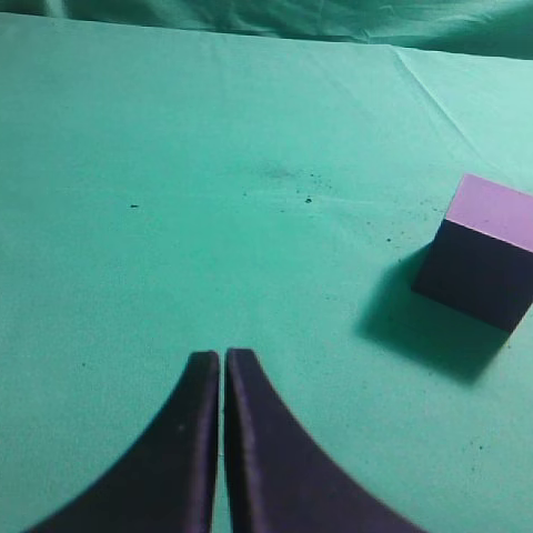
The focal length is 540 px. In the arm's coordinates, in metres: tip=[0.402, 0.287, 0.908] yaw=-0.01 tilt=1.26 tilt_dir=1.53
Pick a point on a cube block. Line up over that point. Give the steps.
Cube block: at (493, 250)
Spot straight below the gripper: below the image
Offset right in the image ~ 0.159 m
Offset up in the image ~ 0.166 m
Image right, in the arm's axes = (cos(yaw), sin(yaw)) = (cos(-0.01), sin(-0.01)) = (1.000, -0.010)
Image up, in the arm's axes = (-sin(yaw), cos(yaw)) = (0.010, 1.000)
Move = offset right * image right + offset up * image up = 0.159 * (1.000, -0.010) + 0.166 * (0.010, 1.000) = (0.161, 0.164) m
Target = tip + move = (0.402, 0.287) + (0.161, 0.164) = (0.563, 0.451) m
Length of the move = sqrt(0.161**2 + 0.164**2) = 0.230 m
Lined up before moving (within 0.02 m)? 0.230 >= 0.02, so no
